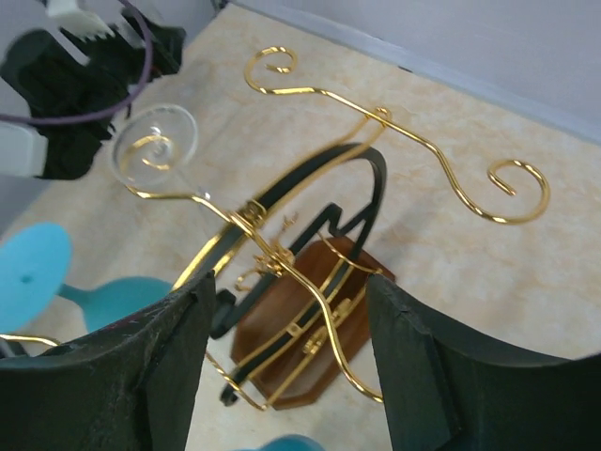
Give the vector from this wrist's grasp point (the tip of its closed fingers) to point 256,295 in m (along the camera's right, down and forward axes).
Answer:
(-0.030, 0.031, 0.134)

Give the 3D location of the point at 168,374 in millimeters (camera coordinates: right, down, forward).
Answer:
(-34, 38, 95)

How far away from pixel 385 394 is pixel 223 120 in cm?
58.7

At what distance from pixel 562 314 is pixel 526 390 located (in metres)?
0.456

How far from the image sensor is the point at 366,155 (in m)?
0.282

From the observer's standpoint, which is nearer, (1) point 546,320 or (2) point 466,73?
(1) point 546,320

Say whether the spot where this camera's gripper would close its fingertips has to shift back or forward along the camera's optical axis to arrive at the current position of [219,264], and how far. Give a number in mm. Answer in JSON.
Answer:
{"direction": "forward", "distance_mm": 57}

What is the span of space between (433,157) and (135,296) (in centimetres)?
42.1

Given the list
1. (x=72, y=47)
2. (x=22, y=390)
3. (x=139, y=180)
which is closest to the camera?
(x=22, y=390)

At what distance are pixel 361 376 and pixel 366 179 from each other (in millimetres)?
263

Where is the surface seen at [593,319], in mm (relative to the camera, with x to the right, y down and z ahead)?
(324, 101, 402)

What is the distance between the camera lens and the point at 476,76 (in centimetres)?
55.0

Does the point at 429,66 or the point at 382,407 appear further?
the point at 429,66

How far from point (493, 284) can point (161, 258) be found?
1.490ft

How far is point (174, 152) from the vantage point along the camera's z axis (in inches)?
10.50

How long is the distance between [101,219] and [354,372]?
46.7cm

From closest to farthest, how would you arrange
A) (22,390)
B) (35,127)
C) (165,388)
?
(22,390), (165,388), (35,127)

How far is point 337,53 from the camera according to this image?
636 mm

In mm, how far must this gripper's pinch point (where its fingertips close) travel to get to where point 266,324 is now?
333

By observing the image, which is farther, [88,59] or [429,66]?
[429,66]

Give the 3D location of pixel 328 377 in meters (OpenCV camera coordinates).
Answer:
(0.033, 0.174, 0.430)

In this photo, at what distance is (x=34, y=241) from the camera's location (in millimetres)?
246

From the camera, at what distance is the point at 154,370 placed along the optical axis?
0.279 feet

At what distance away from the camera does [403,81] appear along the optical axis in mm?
583

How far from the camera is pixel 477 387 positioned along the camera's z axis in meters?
0.061

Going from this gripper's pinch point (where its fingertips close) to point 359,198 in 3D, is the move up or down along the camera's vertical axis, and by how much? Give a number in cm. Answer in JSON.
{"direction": "up", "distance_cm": 6.2}

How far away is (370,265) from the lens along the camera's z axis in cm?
46.4
